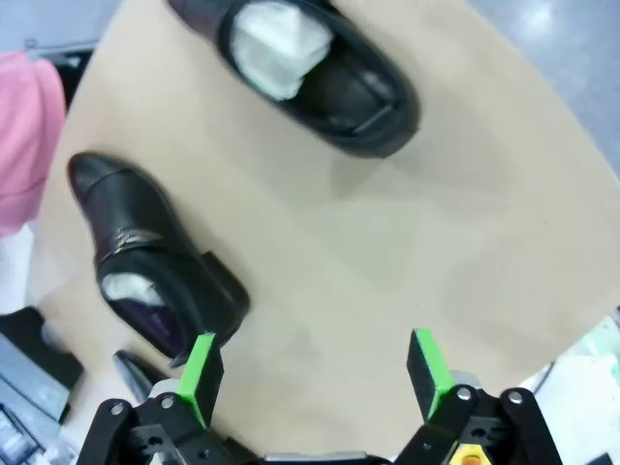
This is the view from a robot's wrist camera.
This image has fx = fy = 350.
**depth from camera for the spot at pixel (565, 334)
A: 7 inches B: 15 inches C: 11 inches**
C: 11 inches

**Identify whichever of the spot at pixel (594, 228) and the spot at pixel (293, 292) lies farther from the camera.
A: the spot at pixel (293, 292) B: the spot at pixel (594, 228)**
A: the spot at pixel (293, 292)

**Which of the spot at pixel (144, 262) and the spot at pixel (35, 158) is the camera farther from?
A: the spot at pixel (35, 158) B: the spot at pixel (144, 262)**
A: the spot at pixel (35, 158)

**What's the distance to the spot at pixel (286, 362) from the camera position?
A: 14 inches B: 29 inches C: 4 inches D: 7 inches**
A: 14 inches

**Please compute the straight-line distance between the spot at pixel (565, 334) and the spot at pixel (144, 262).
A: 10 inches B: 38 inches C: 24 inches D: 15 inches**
D: 15 inches

